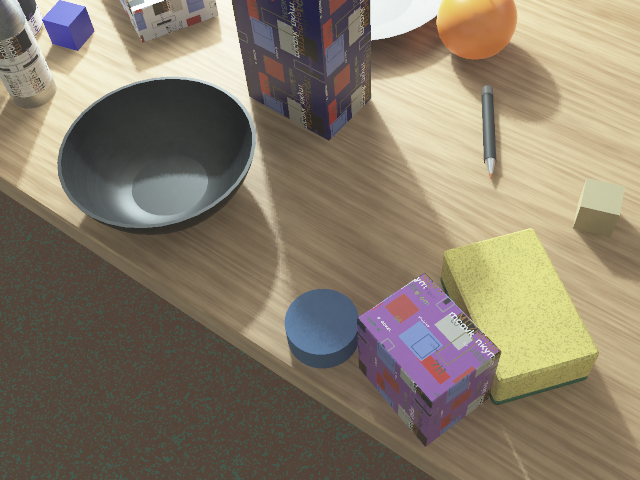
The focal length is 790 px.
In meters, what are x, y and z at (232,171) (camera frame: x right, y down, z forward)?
(-0.075, -0.058, 0.676)

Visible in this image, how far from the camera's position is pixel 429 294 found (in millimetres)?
527

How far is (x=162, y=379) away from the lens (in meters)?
1.39

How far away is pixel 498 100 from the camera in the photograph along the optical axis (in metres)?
0.73

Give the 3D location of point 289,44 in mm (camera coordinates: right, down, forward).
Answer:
(-25, -159, 646)

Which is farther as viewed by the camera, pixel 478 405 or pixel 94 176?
pixel 94 176

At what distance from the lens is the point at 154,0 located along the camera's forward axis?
2.542 feet

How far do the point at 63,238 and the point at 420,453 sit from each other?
3.921 feet

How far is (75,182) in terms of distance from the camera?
2.138 ft

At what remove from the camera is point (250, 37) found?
0.68 metres

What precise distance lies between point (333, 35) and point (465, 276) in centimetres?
21.6

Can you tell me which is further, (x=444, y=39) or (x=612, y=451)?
(x=444, y=39)

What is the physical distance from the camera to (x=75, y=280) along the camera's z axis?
1.52 m

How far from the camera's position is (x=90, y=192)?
2.170 feet

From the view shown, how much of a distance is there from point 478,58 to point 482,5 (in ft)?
0.17

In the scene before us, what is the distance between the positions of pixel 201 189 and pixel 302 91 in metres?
0.12

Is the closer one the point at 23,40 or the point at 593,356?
the point at 593,356
